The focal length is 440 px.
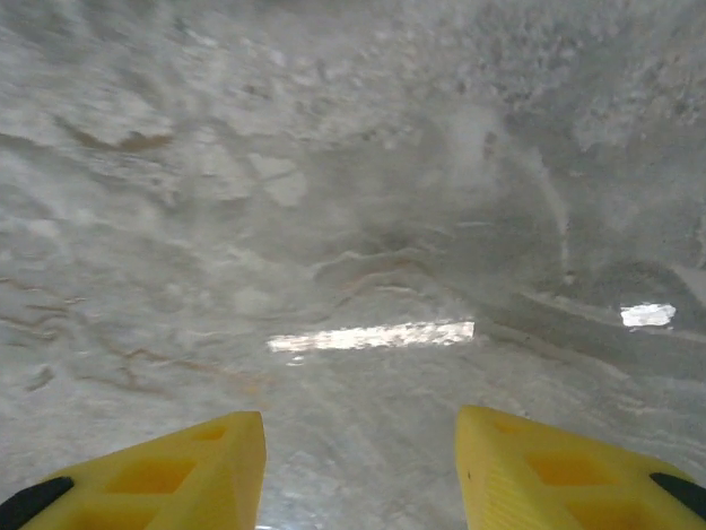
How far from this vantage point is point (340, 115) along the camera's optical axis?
9.9 centimetres

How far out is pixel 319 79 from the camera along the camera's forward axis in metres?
0.098

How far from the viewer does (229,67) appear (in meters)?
0.104

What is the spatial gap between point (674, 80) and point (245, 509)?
110 mm

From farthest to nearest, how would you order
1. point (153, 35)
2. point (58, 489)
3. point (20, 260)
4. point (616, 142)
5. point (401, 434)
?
point (20, 260) → point (401, 434) → point (153, 35) → point (616, 142) → point (58, 489)

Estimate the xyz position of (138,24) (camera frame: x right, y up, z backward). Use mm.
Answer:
(-53, 59, -107)

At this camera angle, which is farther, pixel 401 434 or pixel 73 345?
pixel 73 345

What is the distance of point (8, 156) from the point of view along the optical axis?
0.139m

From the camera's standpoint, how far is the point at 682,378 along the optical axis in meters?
0.096

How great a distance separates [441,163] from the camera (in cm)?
9.6

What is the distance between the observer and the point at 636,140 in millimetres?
82

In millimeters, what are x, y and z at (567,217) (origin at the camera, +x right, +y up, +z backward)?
(45, 10, -91)

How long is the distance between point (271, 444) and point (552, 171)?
12.1cm

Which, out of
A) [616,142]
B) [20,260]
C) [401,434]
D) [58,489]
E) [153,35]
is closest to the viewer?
[58,489]

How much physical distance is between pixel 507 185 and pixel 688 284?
4.1cm

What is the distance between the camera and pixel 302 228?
0.114 metres

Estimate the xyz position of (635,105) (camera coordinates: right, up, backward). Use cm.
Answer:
(5.2, 2.9, -8.0)

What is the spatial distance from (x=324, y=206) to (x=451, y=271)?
3.5 cm

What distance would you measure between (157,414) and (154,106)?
111 millimetres

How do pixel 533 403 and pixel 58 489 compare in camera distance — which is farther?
pixel 533 403

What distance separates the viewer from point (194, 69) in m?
0.107

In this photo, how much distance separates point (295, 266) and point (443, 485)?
7.9 cm

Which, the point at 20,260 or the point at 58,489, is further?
the point at 20,260
